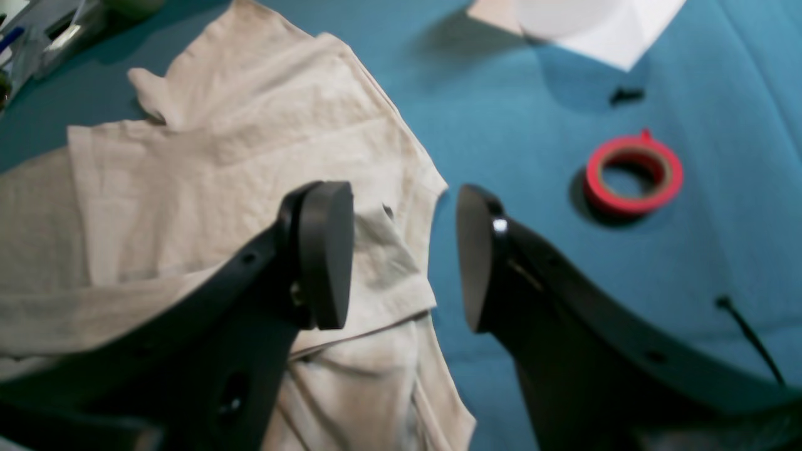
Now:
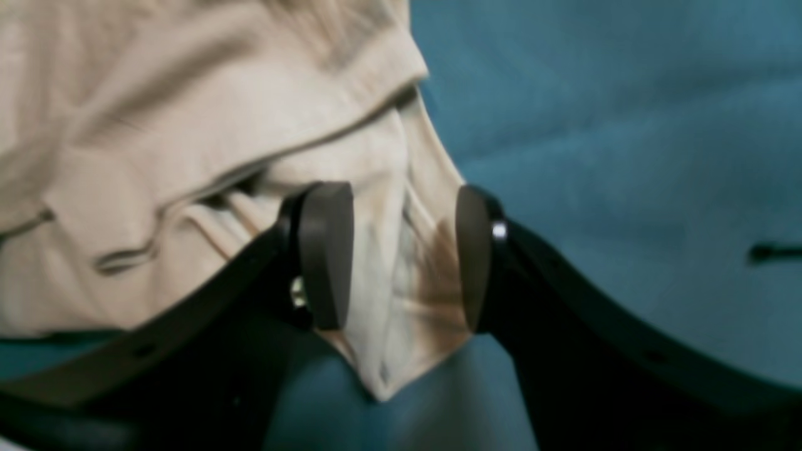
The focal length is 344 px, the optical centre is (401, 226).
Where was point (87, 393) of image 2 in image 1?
on the gripper
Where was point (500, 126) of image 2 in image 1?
[470, 343]
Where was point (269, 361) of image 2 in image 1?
on the gripper
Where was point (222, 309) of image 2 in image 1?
on the gripper
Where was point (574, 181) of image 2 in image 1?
[514, 389]
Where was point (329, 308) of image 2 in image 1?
on the gripper
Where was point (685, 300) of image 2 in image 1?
out of view
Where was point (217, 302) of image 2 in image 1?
on the gripper
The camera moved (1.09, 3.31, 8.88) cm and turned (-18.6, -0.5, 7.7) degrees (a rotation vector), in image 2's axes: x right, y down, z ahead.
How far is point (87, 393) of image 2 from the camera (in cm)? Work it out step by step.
Match in image 1: it moves with the camera, so can't triangulate
Depth ~ 4.3 cm
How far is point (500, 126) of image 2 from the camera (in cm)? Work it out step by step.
Match in image 1: (470, 343)
Lens distortion: small
Without the rotation = (470, 343) rotated by (18.6, 0.5, -7.7) degrees = (477, 218)
Parallax in y = 218 - 126 = 92 px
Pixels from centre = 218 - 226 = -8 px
Depth = (focal length * move down - pixels from centre * move ahead) / parallax = (344 * 3.31 - (-8) * 8.88) / 92 = (1138.64 - (-71.04)) / 92 = 1209.68 / 92 = 13.1 cm
